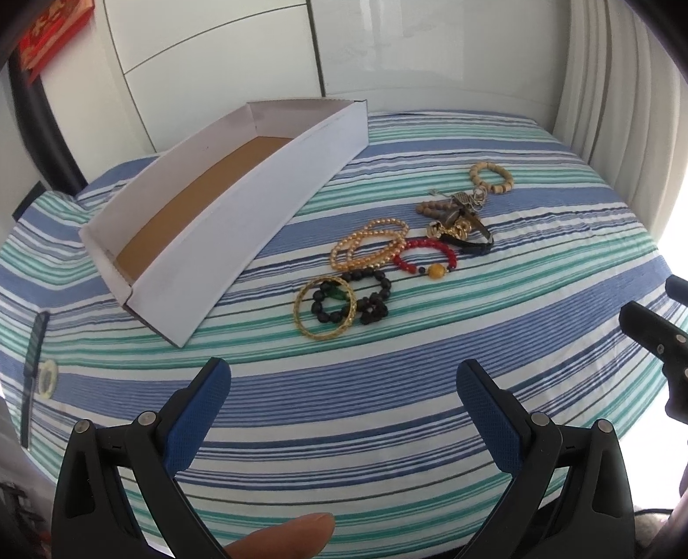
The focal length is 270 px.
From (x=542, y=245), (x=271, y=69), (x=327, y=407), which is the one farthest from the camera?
(x=271, y=69)

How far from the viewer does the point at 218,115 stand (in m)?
0.564

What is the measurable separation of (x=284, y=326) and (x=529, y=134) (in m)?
0.762

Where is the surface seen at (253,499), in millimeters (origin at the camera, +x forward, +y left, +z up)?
(166, 78, -191)

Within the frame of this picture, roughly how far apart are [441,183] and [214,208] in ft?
1.095

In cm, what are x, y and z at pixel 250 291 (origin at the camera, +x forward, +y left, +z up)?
(30.7, 11.1, -1.4)

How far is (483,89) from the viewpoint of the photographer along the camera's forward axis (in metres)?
0.551

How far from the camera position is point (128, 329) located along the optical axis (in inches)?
11.34

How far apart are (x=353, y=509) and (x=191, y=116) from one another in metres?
0.846

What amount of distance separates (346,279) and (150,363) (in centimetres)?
26.4

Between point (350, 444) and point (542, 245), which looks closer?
point (350, 444)

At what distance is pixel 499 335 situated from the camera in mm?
239

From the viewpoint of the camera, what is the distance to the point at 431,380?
0.223 m

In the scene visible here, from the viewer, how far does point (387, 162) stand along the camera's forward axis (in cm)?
44.7

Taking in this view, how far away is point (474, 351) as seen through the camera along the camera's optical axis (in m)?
0.233

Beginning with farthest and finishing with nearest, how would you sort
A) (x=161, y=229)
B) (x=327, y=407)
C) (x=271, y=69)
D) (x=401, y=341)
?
(x=271, y=69), (x=161, y=229), (x=401, y=341), (x=327, y=407)

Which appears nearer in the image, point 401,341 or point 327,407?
point 327,407

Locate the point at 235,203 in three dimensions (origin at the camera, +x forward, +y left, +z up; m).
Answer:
(0.274, 0.120, 0.085)

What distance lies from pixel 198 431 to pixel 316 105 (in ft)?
1.826

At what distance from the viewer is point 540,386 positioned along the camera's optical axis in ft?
0.639

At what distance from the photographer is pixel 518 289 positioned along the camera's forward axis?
0.874ft

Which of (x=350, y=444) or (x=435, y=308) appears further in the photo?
(x=435, y=308)

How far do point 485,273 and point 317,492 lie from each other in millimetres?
286
